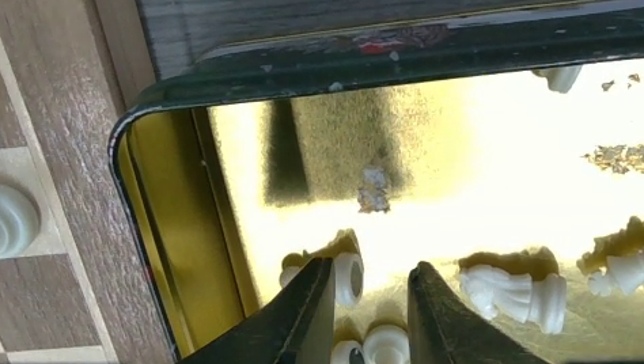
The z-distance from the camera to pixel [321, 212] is 0.18 metres.
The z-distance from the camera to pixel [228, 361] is 0.08 metres.
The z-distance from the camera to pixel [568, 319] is 0.18 metres.
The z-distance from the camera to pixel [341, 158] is 0.17 metres.
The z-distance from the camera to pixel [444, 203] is 0.17 metres.
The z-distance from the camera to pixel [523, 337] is 0.18 metres.
